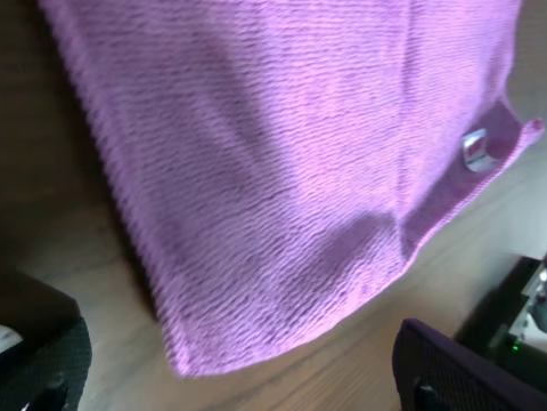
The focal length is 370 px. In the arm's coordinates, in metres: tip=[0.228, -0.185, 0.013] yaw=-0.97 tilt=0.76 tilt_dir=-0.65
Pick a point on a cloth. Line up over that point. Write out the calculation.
Cloth: at (284, 112)
Where the gripper would land: (201, 316)
Gap right in the picture ≈ 0.041 m
Gap up in the picture ≈ 0.057 m
Picture right, in the arm's axes = (cos(yaw), sin(yaw)) = (cos(-0.97), sin(-0.97)) = (0.565, -0.825)
Picture up, in the arm's axes = (-sin(yaw), cos(yaw)) = (0.825, 0.565)
Move = gap right × picture right + gap up × picture up = 0.041 × (0.565, -0.825) + 0.057 × (0.825, 0.565) = (0.070, -0.002) m
Goal = tip + move = (0.228, -0.185) + (0.070, -0.002) = (0.298, -0.187) m
Length of the move = √(0.070² + (-0.002)²) = 0.070 m
Lined up already (within 0.02 m)? 0.070 ≥ 0.02, so no
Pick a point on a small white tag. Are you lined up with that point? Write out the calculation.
Small white tag: at (479, 161)
Where the gripper would land: (201, 316)
Gap right in the picture ≈ 0.215 m
Gap up in the picture ≈ 0.029 m
Picture right, in the arm's axes = (cos(yaw), sin(yaw)) = (cos(-0.97), sin(-0.97)) = (0.565, -0.825)
Picture up, in the arm's axes = (-sin(yaw), cos(yaw)) = (0.825, 0.565)
Move = gap right × picture right + gap up × picture up = 0.215 × (0.565, -0.825) + 0.029 × (0.825, 0.565) = (0.145, -0.161) m
Goal = tip + move = (0.228, -0.185) + (0.145, -0.161) = (0.373, -0.346) m
Length of the move = √(0.145² + (-0.161)²) = 0.217 m
Lined up (within 0.02 m)? 0.217 ≥ 0.02, so no
